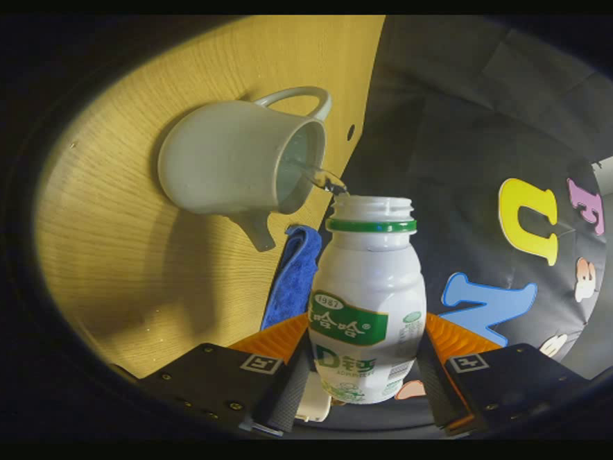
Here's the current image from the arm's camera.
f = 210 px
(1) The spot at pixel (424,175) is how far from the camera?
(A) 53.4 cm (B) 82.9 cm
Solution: (A)
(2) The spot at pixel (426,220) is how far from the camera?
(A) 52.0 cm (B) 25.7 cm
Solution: (A)
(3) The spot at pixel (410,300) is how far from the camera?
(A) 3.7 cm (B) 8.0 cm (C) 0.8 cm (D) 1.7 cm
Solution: (B)
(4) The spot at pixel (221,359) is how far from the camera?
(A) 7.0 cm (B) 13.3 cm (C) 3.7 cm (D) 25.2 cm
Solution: (A)
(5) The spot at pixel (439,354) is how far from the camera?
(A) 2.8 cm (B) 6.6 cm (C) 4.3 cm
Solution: (B)
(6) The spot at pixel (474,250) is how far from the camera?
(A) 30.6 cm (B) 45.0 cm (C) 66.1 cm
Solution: (B)
